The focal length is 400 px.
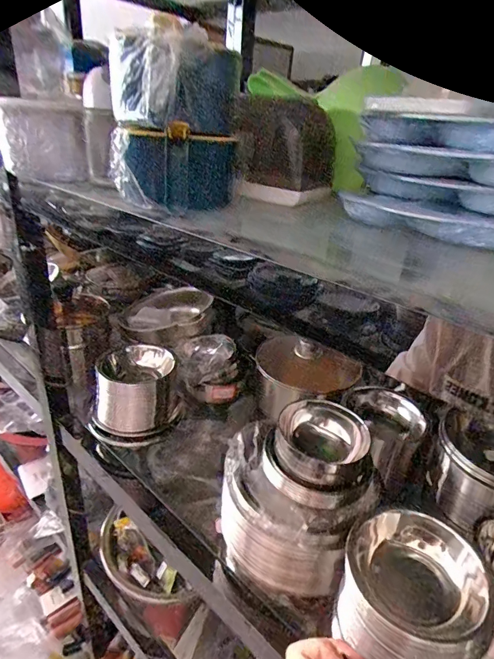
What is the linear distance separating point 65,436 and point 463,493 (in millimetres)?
824

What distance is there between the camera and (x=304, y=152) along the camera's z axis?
50.6cm

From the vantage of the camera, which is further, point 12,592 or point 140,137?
point 12,592

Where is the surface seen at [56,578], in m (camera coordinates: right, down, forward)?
(-0.668, 0.872, 1.419)

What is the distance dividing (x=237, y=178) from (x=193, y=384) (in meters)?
0.45

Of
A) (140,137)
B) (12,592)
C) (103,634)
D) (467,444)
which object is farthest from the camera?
(12,592)

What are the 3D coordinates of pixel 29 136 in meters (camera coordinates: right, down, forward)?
(-0.265, -0.236, 0.493)

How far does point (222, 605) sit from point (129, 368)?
0.95 m

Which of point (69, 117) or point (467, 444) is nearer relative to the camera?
point (69, 117)

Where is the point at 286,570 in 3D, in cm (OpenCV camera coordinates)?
(5.1, 31.2, 52.4)

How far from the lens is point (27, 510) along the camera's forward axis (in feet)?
5.54

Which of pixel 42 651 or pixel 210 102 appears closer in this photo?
pixel 210 102

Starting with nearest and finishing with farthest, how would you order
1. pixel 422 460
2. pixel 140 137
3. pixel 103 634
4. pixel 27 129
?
pixel 140 137 → pixel 27 129 → pixel 422 460 → pixel 103 634

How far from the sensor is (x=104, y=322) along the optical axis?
2.803 ft

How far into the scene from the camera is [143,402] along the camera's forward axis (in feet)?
2.33

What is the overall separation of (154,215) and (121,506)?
863 mm

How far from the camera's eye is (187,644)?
1.20 metres

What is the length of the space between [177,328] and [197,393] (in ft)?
0.47

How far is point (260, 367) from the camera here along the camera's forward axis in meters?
0.82

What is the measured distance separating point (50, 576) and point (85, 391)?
3.147ft

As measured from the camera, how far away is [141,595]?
2.886ft

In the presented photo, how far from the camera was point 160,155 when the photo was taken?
38.4 centimetres

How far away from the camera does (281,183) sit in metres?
0.51
